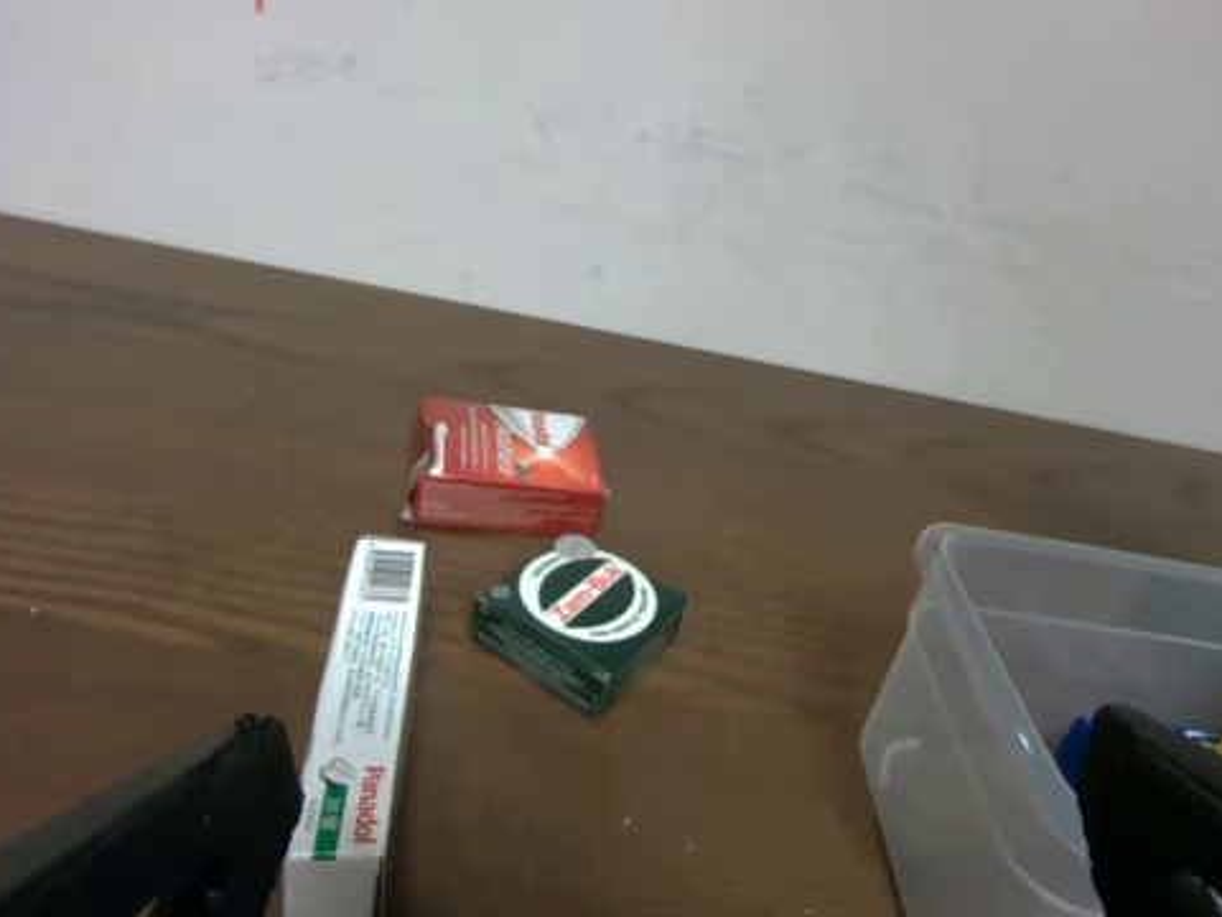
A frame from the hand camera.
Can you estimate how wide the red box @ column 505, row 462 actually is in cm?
8.8 centimeters

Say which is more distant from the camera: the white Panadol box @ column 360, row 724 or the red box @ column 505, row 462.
The red box

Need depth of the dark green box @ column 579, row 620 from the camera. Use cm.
31.9 centimeters

